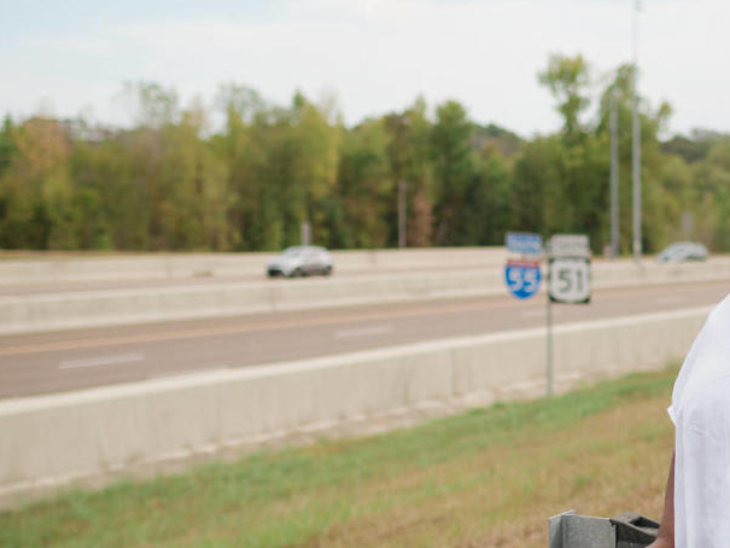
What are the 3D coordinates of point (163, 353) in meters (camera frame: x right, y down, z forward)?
(-4.17, 1.68, 22.35)

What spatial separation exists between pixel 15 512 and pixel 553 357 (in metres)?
10.3

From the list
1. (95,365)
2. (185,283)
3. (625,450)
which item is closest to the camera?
(625,450)

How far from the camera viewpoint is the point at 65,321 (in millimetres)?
26779

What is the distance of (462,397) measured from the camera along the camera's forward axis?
16.4 meters

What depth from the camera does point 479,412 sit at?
14.8m

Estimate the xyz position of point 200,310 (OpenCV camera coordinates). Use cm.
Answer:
(-456, 107, 3001)

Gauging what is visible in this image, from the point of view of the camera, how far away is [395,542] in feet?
22.5

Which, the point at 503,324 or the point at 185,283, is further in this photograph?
the point at 185,283

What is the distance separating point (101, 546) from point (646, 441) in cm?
495

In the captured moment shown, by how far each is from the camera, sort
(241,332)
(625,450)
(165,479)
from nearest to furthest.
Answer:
(625,450)
(165,479)
(241,332)

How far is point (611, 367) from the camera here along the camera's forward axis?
19.2 meters

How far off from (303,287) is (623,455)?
25.3m

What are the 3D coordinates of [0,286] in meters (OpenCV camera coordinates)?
(-13.08, 0.52, 39.60)

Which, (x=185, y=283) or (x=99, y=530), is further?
(x=185, y=283)

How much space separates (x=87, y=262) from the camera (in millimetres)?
44785

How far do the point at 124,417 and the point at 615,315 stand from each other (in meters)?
21.3

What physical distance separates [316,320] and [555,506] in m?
22.4

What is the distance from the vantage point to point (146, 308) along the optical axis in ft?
94.6

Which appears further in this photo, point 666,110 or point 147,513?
point 666,110

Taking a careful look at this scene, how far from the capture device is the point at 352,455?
11681 mm

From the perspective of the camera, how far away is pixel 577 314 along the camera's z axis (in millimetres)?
32466

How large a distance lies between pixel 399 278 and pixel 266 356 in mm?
15083
